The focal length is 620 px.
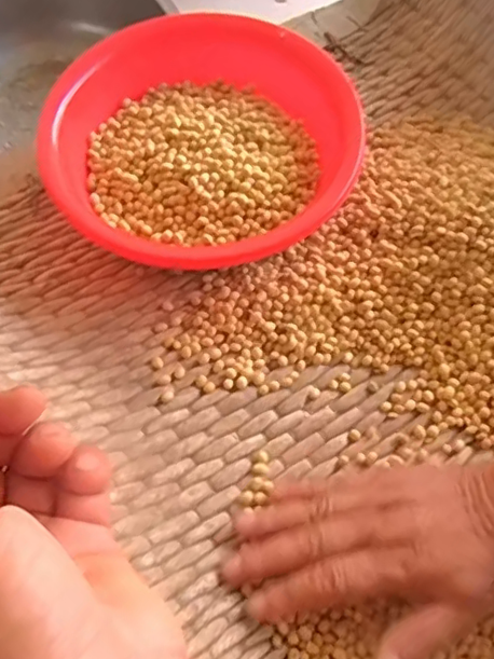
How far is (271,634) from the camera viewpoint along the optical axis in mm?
346

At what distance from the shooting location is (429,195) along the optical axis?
45.4 cm

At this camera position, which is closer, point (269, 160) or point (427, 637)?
point (427, 637)

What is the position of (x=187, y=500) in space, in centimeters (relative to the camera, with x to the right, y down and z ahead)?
(-3.6, 10.2, 37.1)

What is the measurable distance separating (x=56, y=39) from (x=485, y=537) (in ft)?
3.23

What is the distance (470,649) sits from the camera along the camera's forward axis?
0.35 metres

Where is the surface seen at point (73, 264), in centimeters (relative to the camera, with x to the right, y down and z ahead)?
(-12.9, -4.8, 45.5)

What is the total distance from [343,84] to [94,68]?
190mm

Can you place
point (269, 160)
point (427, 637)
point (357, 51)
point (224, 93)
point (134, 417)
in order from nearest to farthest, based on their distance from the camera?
point (427, 637), point (134, 417), point (269, 160), point (224, 93), point (357, 51)

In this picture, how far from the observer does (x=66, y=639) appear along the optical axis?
155 millimetres

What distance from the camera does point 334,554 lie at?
0.34m

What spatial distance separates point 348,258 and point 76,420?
22.3cm

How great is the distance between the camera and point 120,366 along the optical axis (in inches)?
16.25

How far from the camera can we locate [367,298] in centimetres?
44.2

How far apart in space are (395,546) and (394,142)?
0.33 metres

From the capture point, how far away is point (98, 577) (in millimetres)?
196

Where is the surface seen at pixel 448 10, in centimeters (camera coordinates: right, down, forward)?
(18.1, -28.8, 55.8)

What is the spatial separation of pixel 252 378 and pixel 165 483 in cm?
9.5

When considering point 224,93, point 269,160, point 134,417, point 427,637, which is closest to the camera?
point 427,637

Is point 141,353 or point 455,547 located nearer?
point 455,547

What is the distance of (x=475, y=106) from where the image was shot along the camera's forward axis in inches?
20.91

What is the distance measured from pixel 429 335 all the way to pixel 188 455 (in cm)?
18.6

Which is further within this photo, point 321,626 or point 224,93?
point 224,93
